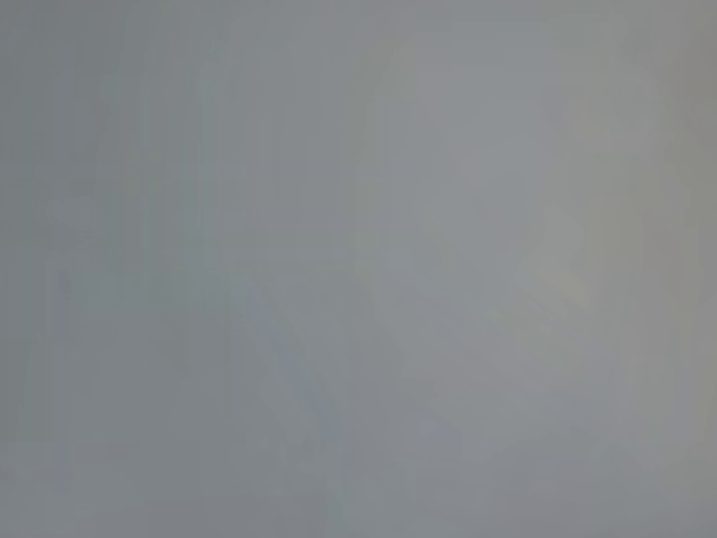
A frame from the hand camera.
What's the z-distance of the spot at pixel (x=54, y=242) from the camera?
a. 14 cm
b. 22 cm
b
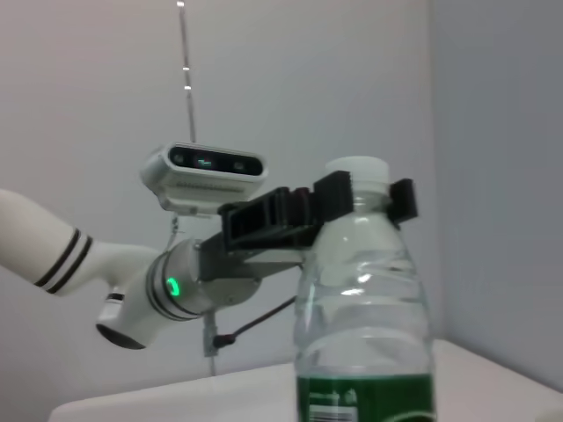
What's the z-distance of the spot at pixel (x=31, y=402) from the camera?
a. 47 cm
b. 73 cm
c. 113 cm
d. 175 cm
b
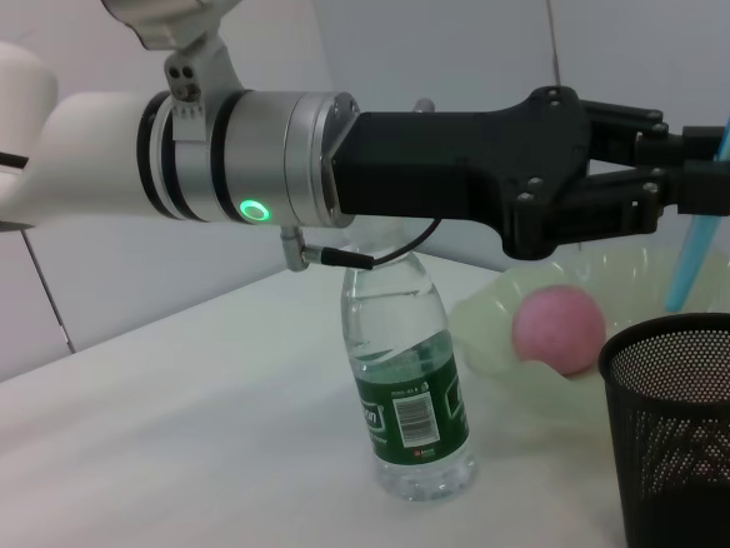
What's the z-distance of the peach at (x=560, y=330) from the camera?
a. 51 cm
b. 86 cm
a
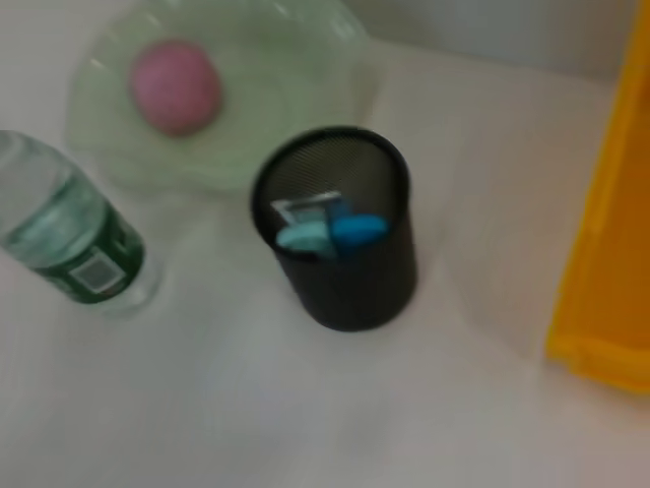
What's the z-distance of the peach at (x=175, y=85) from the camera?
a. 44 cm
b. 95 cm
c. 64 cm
a
